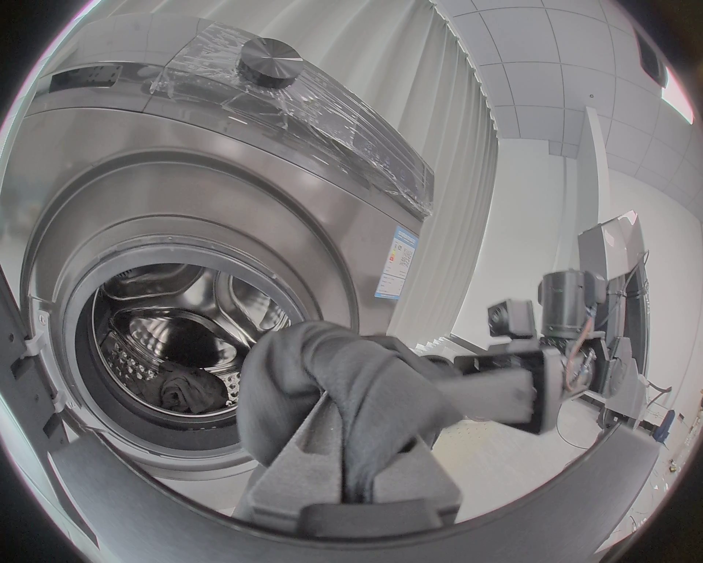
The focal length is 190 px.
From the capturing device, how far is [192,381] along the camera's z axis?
0.27m

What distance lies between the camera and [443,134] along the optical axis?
0.92 m

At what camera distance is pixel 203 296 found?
1.190 feet

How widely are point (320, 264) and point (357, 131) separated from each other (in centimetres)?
15.4

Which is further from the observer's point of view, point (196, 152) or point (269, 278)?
point (269, 278)

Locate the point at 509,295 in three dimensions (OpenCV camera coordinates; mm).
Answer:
(1812, 163, 1782)

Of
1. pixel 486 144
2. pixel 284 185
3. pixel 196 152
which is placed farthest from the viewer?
pixel 486 144

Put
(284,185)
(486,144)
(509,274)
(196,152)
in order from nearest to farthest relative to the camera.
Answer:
1. (196,152)
2. (284,185)
3. (486,144)
4. (509,274)

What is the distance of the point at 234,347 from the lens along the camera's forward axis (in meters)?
0.47

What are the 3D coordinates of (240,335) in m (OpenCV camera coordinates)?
(-0.299, 0.148, 0.456)

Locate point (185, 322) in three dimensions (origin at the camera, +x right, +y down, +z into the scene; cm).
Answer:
(-40.0, 9.8, 36.1)

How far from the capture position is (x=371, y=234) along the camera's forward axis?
0.767 feet

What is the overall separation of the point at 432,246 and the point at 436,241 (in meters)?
0.06

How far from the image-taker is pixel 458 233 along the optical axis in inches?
56.68

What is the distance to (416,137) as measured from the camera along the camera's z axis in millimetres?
793

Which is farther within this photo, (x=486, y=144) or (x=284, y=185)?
(x=486, y=144)

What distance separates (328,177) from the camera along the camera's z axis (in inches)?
6.88

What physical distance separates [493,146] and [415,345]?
239.8cm

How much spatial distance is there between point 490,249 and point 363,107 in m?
2.42

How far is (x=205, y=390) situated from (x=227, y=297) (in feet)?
0.69

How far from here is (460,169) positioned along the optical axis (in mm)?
1170

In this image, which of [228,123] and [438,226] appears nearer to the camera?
[228,123]

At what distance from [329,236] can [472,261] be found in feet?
7.30
